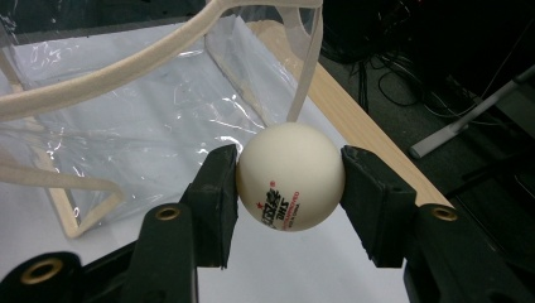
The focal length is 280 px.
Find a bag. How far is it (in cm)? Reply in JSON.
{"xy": [130, 97], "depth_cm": 34.1}
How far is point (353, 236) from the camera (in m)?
0.31
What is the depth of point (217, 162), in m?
0.09
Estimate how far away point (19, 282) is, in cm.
5.0
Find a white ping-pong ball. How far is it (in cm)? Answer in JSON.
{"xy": [290, 173], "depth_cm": 7.3}
